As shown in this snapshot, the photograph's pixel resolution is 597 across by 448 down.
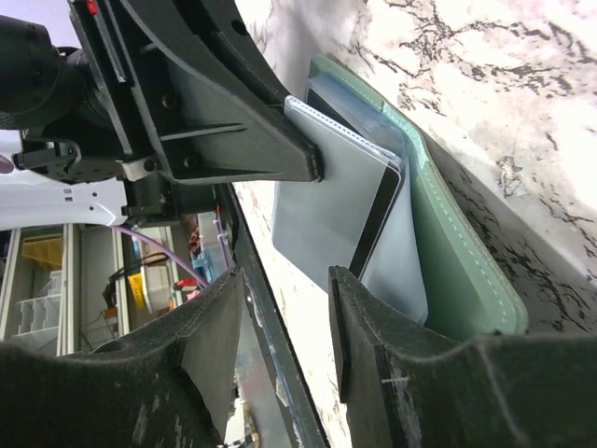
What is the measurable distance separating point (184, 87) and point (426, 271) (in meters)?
0.133

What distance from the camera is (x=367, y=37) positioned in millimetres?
151

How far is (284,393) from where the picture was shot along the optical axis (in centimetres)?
40.3

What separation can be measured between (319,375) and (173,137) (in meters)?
0.213

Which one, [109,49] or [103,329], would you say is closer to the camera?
[109,49]

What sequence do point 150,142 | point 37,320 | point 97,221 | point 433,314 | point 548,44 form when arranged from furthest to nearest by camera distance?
1. point 37,320
2. point 97,221
3. point 150,142
4. point 433,314
5. point 548,44

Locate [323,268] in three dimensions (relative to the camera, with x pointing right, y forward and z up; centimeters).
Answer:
(1.1, 18.1, -2.1)

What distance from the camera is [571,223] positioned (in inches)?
3.44

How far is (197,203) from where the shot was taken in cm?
54.9

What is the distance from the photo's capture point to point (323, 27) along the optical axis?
7.21 inches

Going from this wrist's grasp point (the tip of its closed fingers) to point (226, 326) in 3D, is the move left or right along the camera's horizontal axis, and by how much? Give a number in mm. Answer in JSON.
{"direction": "left", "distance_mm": 18}

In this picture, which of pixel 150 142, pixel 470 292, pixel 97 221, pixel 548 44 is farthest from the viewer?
pixel 97 221

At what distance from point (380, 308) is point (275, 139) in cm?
8.2

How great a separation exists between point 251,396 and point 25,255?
8.249 feet

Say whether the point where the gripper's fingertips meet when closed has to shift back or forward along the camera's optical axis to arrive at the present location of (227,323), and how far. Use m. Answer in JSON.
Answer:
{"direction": "back", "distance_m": 0.032}

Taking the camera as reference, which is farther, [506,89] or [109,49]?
[109,49]

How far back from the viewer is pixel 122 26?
0.155 m

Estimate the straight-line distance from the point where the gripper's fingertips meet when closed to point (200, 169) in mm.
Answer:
77

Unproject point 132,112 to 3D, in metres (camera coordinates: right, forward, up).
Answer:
(-0.083, 0.179, 0.056)

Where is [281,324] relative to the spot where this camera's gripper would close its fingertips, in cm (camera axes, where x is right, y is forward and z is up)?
(-1.6, 23.7, -8.4)

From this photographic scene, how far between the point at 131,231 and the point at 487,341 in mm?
550

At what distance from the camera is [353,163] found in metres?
0.137

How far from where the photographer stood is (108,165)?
0.282 m

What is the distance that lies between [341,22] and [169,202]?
0.416 meters

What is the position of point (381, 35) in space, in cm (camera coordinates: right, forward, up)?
(3.1, 14.1, 7.5)

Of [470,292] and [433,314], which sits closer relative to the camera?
[470,292]

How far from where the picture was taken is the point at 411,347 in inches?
2.69
